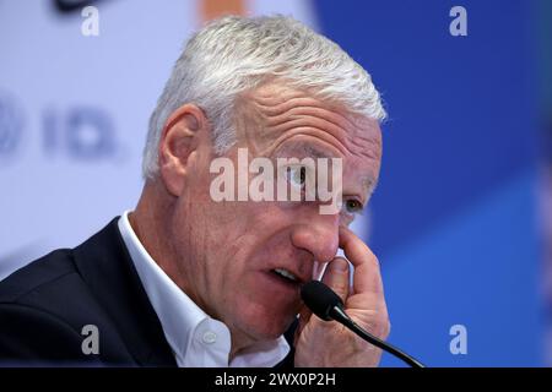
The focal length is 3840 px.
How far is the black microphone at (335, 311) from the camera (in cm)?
287.8
